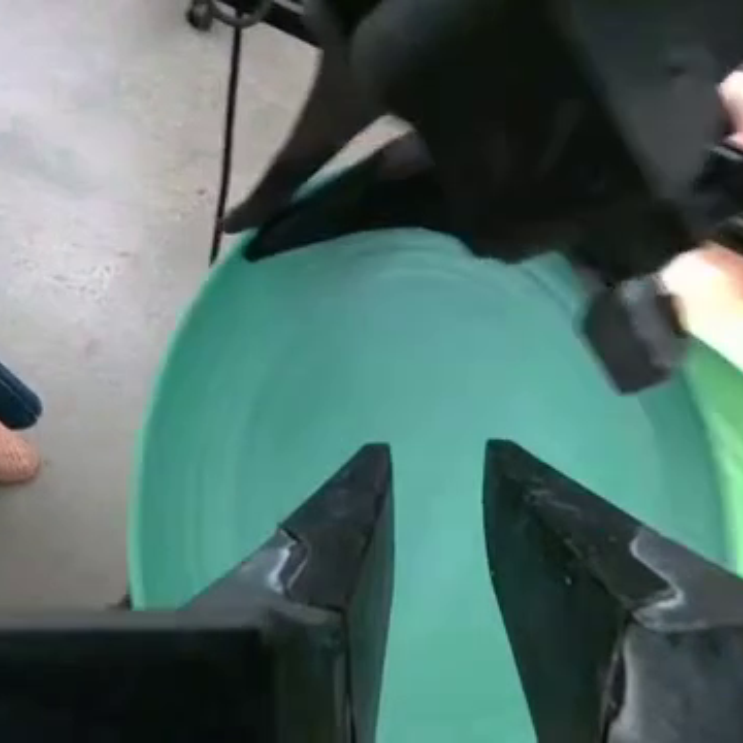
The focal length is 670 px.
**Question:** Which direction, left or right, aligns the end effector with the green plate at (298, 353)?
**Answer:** left

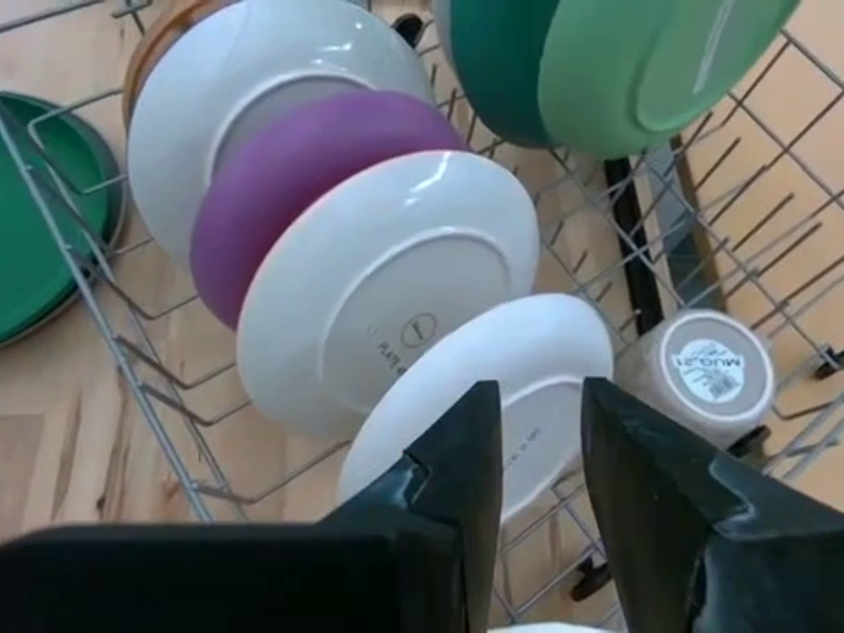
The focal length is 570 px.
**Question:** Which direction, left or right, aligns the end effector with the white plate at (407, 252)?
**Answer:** left

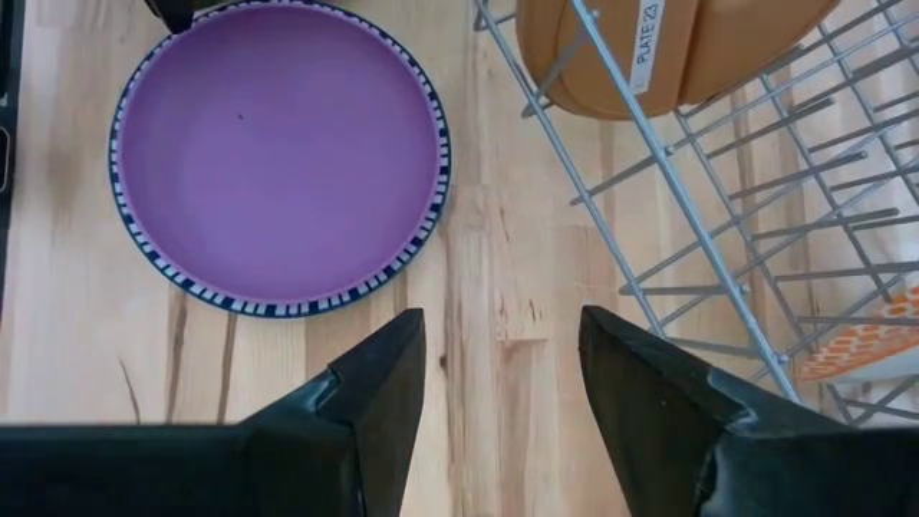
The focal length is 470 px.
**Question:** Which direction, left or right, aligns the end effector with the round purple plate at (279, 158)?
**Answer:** left

